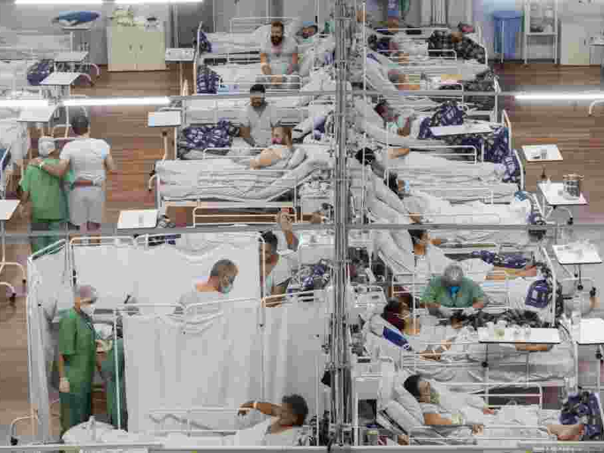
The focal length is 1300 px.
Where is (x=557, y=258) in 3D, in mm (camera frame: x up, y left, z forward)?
(-235, -1887, 9584)

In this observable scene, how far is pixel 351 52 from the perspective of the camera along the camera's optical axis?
13.0 metres

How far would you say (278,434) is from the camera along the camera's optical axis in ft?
24.3

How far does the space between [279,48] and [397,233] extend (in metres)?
4.90

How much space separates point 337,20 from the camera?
879 cm

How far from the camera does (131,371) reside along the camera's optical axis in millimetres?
7677

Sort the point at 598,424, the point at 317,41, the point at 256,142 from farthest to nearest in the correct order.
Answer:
the point at 317,41
the point at 256,142
the point at 598,424

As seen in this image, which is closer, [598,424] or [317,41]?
[598,424]

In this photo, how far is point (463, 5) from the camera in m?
17.7

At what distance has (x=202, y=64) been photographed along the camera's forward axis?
14727 mm

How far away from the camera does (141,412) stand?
774 centimetres

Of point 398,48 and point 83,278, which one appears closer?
point 83,278

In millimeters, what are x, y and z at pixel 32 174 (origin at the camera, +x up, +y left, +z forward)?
(401, 2066, 9955)

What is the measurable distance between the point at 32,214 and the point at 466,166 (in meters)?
3.83

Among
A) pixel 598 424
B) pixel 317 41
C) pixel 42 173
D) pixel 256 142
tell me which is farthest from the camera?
pixel 317 41

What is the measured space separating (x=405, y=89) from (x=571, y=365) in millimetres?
5685

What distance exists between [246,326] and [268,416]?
544 millimetres

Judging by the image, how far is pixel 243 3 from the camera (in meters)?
17.4

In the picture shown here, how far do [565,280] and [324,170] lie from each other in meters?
2.23

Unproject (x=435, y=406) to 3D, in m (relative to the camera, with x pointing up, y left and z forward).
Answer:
(-1.09, -0.81, 7.91)

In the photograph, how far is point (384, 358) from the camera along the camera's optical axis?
7968 millimetres

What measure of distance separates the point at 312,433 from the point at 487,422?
1.18m

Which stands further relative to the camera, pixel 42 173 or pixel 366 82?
pixel 366 82
